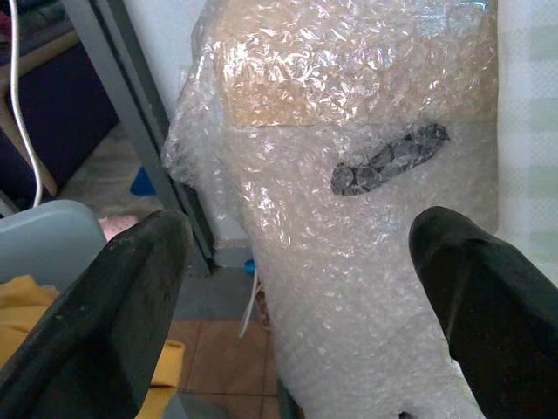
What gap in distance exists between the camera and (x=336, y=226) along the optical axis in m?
0.181

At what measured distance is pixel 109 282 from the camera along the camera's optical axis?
6.3cm

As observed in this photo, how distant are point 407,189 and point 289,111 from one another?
2.55 inches

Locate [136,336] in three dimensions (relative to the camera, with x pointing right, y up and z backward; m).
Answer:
(-0.028, -0.024, -0.067)

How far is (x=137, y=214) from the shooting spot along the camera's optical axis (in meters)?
1.043

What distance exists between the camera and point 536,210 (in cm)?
11.4

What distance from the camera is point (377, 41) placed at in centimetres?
13.8

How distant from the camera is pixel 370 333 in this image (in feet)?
0.702

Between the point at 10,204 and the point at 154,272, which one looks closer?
the point at 154,272

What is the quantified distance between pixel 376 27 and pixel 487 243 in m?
0.101

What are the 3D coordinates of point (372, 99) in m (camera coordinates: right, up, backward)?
(0.038, 0.046, -0.147)

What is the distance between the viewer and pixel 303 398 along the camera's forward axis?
29.6cm

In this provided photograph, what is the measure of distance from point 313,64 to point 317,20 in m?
0.016

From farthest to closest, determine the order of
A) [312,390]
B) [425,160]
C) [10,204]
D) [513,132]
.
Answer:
[10,204]
[312,390]
[425,160]
[513,132]

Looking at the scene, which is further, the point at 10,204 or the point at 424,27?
the point at 10,204

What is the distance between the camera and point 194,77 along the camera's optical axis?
0.556 ft

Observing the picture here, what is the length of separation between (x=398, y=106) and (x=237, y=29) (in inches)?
3.01

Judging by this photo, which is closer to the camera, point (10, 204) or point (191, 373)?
point (191, 373)

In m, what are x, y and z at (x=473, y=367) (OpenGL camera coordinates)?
(0.040, -0.033, -0.073)

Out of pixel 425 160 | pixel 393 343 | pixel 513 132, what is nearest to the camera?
pixel 513 132

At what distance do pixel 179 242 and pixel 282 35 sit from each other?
0.333ft

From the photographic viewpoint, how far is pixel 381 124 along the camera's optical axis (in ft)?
0.494

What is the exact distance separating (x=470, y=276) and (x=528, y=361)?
0.017 m
